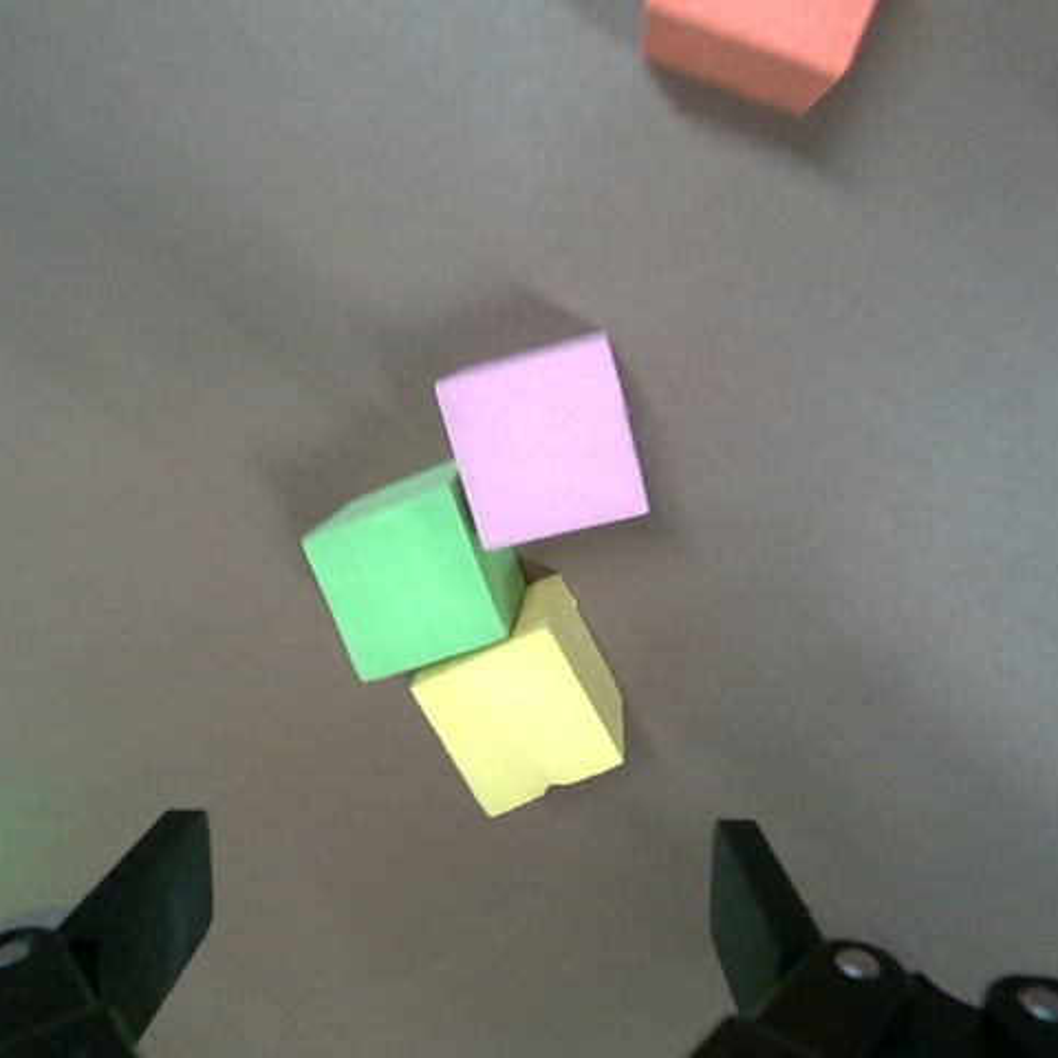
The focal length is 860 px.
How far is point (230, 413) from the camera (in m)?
0.360
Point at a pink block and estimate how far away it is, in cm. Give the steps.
Position in the image: (536, 419)
Edge pixels: (519, 356), (567, 533)
Apparent size = sqrt((567 - 519)**2 + (533 - 356)**2) = 183 px
Actual size ~ 6.2 cm
Distance = focal length * actual size / apparent size = 860 * 6.2 / 183 = 29.1 cm
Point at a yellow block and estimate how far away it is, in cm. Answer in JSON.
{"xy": [521, 710], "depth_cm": 31.6}
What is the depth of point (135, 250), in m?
0.345
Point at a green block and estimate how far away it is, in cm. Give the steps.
Position in the image: (417, 596)
Edge pixels: (332, 610), (482, 546)
Apparent size = sqrt((482 - 332)**2 + (610 - 546)**2) = 163 px
Actual size ~ 6.1 cm
Distance = focal length * actual size / apparent size = 860 * 6.1 / 163 = 32.2 cm
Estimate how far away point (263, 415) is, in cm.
35.8
